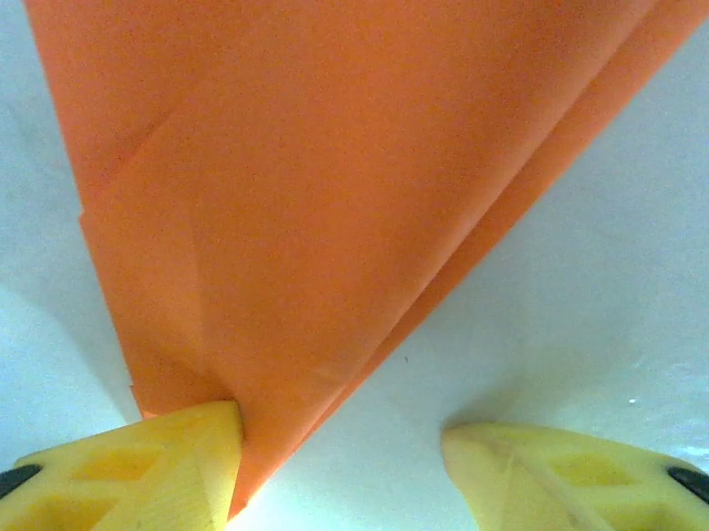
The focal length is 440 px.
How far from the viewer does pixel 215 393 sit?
3.53 inches

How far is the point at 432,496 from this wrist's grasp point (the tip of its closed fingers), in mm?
22

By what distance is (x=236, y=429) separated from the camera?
0.091 m

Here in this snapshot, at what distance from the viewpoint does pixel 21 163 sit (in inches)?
2.58

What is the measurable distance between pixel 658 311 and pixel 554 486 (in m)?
0.028

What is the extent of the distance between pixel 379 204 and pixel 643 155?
0.108 ft

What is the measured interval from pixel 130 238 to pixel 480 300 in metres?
0.058

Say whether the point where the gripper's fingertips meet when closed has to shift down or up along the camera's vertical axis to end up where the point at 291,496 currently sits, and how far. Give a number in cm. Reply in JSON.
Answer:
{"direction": "down", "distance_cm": 2.0}

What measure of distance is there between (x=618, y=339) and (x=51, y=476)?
0.084 meters

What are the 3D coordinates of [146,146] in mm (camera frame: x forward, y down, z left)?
(65, -18, 31)

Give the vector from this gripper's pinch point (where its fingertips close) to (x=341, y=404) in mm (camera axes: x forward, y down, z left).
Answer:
(-12, -8, 3)

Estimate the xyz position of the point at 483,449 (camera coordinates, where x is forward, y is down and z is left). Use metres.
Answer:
(0.077, 0.033, -0.023)

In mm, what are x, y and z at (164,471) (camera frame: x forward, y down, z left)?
(63, 30, 27)

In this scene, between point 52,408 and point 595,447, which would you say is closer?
point 595,447

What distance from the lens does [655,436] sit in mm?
74

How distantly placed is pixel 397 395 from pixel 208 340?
0.120 feet

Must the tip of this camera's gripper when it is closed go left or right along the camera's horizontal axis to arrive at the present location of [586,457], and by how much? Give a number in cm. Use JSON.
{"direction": "right", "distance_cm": 3.7}

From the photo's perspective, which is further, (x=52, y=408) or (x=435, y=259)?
(x=52, y=408)

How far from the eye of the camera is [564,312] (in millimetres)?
61

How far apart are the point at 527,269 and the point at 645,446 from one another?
1.76 inches

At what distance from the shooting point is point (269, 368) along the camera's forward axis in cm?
8.2

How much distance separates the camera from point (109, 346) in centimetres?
8.3

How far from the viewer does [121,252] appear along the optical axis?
0.074m

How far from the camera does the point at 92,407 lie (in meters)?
0.093
